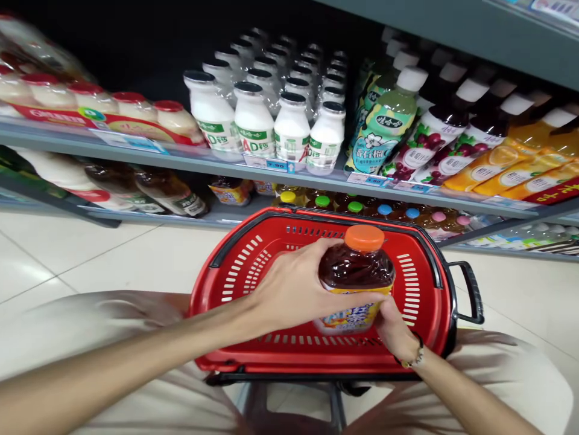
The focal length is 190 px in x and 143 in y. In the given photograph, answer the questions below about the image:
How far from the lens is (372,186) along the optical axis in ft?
1.113

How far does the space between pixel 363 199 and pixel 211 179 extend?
0.438m

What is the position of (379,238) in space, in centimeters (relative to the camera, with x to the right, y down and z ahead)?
(9.0, 2.9, 17.8)

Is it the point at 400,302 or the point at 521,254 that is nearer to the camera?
the point at 400,302

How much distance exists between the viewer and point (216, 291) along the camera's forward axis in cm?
41.6

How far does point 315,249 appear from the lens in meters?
0.212

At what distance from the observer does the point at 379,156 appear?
274 mm

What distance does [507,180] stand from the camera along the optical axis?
0.851ft

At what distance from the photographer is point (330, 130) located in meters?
0.254

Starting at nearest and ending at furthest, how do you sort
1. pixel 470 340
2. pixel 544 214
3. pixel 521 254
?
1. pixel 470 340
2. pixel 544 214
3. pixel 521 254

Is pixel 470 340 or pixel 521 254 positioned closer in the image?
pixel 470 340

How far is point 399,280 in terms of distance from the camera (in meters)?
0.483

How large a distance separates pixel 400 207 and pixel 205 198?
618 mm

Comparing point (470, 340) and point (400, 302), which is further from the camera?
point (400, 302)

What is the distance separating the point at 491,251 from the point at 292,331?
88.4 cm

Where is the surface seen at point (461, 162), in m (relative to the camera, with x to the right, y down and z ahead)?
(0.270, -0.117, 0.243)

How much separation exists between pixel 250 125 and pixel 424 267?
50.3 cm

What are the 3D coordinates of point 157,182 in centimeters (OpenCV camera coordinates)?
(-28.6, -10.7, 54.3)

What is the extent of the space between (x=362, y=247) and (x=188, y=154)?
0.343m

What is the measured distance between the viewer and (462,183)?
0.294 m

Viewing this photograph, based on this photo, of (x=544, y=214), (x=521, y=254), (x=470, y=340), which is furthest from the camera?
(x=521, y=254)

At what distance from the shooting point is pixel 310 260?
201mm

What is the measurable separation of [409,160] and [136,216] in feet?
2.573
